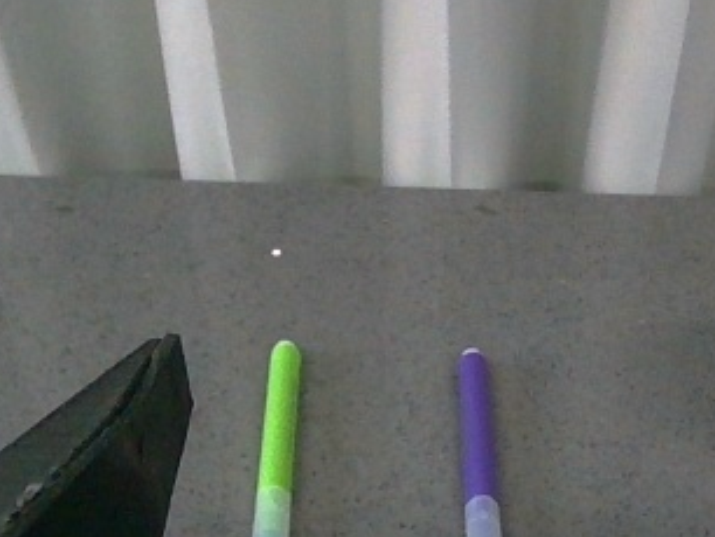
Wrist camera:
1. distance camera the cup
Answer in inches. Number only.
No cup visible.
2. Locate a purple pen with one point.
x=477, y=454
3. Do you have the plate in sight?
No.
